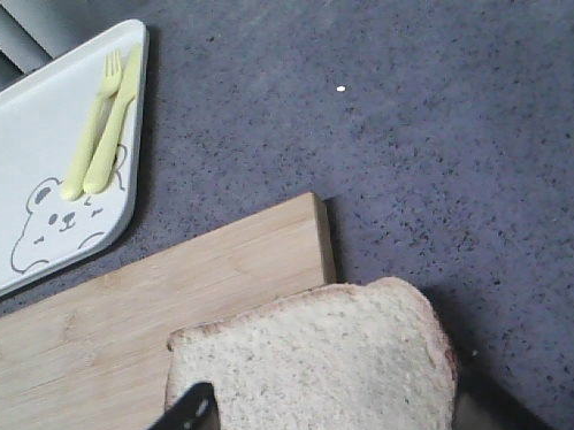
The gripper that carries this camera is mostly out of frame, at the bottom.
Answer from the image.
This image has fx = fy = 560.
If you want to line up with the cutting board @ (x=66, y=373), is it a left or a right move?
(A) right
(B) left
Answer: (B)
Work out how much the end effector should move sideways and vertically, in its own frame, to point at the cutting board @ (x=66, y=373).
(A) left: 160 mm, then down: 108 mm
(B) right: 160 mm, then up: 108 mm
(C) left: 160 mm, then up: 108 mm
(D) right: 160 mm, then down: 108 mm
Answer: (A)
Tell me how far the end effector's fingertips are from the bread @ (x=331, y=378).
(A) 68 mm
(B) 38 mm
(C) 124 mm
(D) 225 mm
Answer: (C)
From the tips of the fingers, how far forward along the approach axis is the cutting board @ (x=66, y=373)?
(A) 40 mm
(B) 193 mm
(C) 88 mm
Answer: (B)
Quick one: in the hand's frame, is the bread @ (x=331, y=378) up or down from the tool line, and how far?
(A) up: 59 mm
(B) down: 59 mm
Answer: (B)
